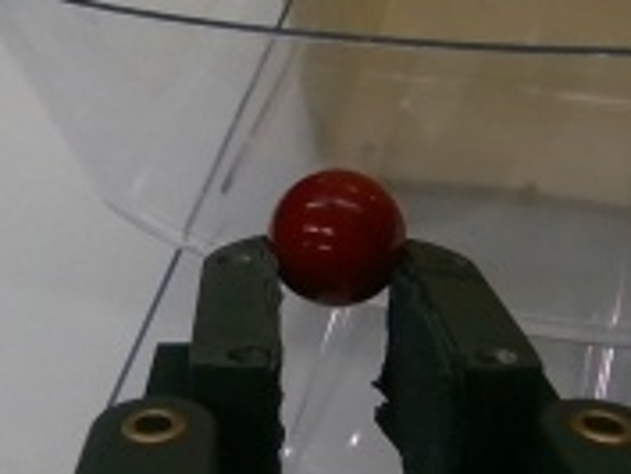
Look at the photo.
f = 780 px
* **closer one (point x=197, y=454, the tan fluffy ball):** Not in the image
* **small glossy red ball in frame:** Yes
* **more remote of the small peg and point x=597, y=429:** Not visible
